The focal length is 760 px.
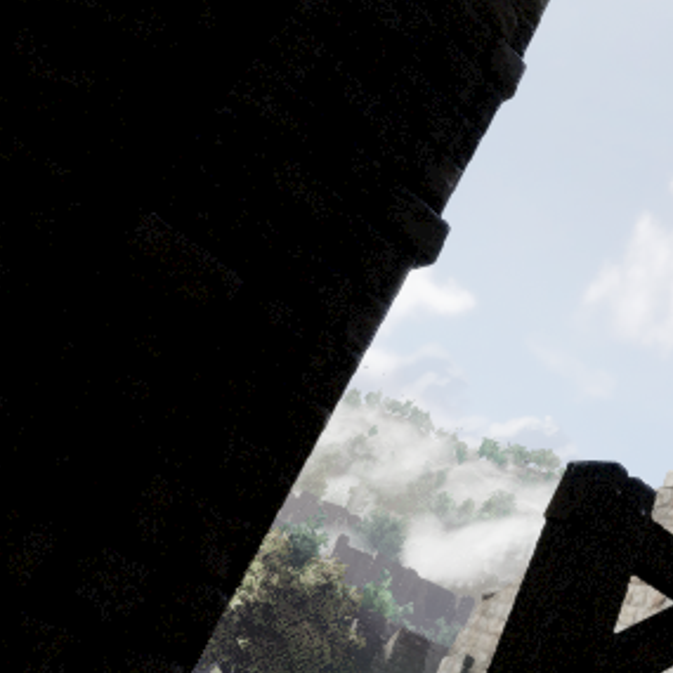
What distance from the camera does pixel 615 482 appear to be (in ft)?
9.22

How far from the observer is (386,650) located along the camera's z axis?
26638 mm

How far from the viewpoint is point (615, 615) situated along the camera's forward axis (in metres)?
2.74

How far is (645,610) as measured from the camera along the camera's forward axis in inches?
619

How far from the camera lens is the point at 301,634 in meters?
25.4
